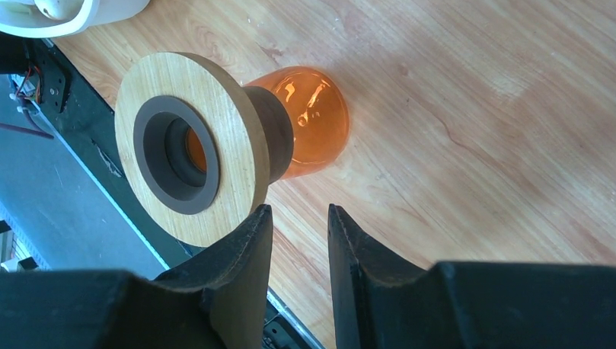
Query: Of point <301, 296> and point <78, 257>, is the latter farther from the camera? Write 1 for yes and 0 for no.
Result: 1
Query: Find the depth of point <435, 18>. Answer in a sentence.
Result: From the look of it, point <435, 18> is 21.6 centimeters from the camera.
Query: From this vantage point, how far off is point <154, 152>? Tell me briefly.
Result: The z-distance from the camera to point <154, 152> is 17.7 centimeters.
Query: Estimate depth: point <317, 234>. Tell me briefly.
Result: From the lens, point <317, 234> is about 31.3 centimeters away.
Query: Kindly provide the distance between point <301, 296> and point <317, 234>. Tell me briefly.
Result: Point <301, 296> and point <317, 234> sit about 8.2 centimeters from each other.
